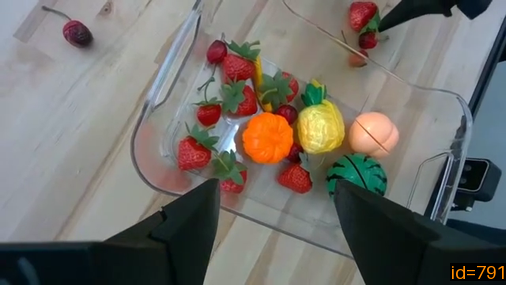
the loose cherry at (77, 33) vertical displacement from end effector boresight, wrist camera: Up: 2.8 inches
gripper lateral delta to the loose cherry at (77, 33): Left: 6.6 inches
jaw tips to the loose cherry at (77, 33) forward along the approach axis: 5.8 inches
